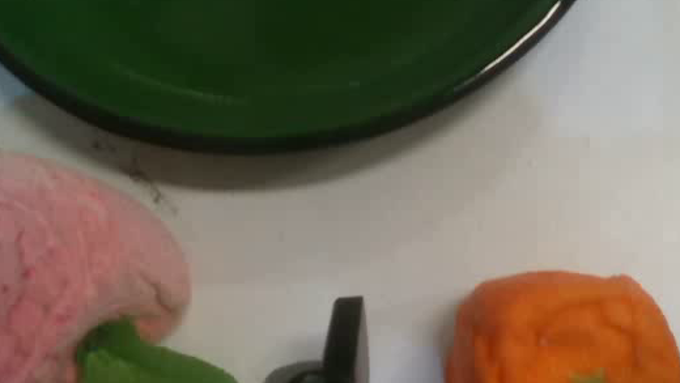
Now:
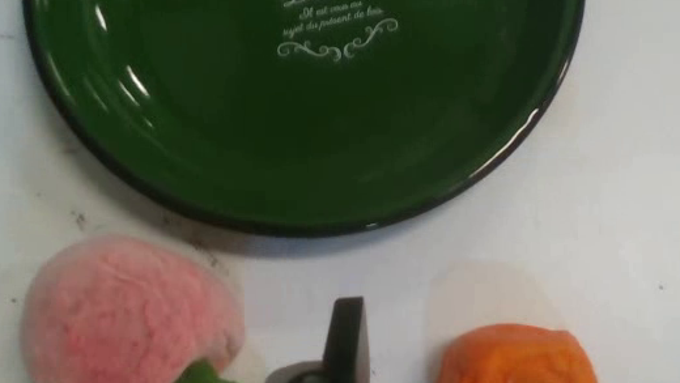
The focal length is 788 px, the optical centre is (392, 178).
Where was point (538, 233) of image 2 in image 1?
[586, 151]
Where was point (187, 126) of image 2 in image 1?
[123, 24]
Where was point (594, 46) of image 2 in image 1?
out of view
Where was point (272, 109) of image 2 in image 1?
[233, 1]
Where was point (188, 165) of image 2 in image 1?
[119, 70]
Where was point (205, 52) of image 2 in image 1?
out of view
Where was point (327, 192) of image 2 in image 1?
[301, 102]
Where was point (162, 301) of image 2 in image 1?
[47, 229]
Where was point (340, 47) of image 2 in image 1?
out of view
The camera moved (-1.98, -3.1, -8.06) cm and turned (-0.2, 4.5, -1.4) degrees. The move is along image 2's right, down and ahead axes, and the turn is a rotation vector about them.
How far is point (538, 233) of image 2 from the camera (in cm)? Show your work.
In image 1: (586, 151)
Lens distortion: small
Without the rotation = (586, 151) rotated by (0.2, -4.5, 1.4) degrees = (522, 153)
Disparity in y = 153 - 233 = -80 px
Pixels from centre = 153 - 178 = -25 px
Depth = (focal length × move down - pixels from centre × move ahead) / disparity = (788 × (-3.1) - (-25) × (-8.06)) / (-80) = (-2442.8 - 201.5) / (-80) = -2644.3 / (-80) = 33.1 cm
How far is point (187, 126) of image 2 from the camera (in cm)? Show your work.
In image 1: (123, 24)
Lens distortion: small
Without the rotation = (123, 24) rotated by (0.2, -4.5, 1.4) degrees = (56, 9)
Disparity in x = 56 - 187 = -131 px
Pixels from centre = 56 - 392 = -336 px
Depth = (focal length × move right - pixels from centre × move ahead) / disparity = (788 × (-1.98) - (-336) × (-8.06)) / (-131) = (-1560.24 - 2708.16) / (-131) = -4268.4 / (-131) = 32.6 cm
